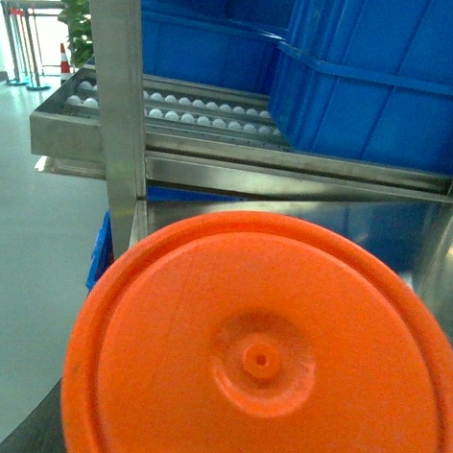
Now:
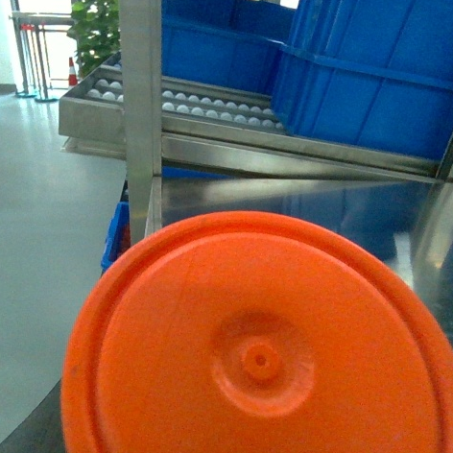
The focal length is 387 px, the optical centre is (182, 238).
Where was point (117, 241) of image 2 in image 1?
[105, 255]
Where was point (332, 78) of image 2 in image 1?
[336, 86]
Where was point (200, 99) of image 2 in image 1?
[191, 101]
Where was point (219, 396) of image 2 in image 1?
moved
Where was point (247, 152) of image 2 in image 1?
[240, 171]
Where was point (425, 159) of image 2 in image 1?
[437, 174]
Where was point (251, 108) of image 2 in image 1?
[247, 111]
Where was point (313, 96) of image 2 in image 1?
[314, 106]
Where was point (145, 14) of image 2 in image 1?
[121, 24]
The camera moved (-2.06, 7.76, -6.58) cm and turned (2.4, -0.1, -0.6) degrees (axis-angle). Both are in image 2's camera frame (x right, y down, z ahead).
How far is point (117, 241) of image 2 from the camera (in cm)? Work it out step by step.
Same point in image 1: (105, 255)
Lens distortion: small
With the camera's turn undone = (105, 255) rotated by (-2.4, 0.1, 0.6) degrees = (105, 270)
Parallax in y = 270 − 241 = 29 px
Pixels from centre = 270 − 238 = 32 px
Depth = (focal length × move down − pixels from centre × move ahead) ÷ parallax = (387 × 7.76 − 32 × (-6.58)) ÷ 29 = (3003.12 − (-210.56)) ÷ 29 = 3213.68 ÷ 29 = 110.8 cm
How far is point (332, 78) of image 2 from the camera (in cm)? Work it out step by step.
Same point in image 1: (336, 86)
Lens distortion: small
With the camera's turn undone = (336, 86) rotated by (-2.4, 0.1, 0.6) degrees = (336, 106)
Parallax in y = 106 − 78 = 28 px
Pixels from centre = 106 − 238 = -132 px
Depth = (focal length × move down − pixels from centre × move ahead) ÷ parallax = (387 × 7.76 − (-132) × (-6.58)) ÷ 28 = (3003.12 − 868.56) ÷ 28 = 2134.56 ÷ 28 = 76.2 cm
